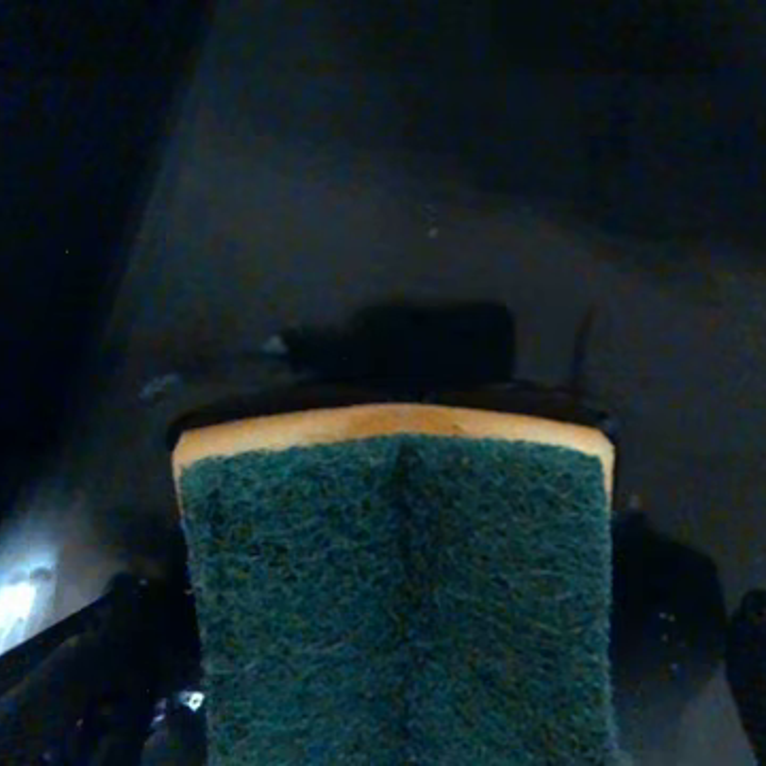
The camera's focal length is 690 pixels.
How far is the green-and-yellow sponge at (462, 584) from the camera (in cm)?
7.9
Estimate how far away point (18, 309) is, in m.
0.085
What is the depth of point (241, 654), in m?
0.077
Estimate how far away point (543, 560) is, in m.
0.080
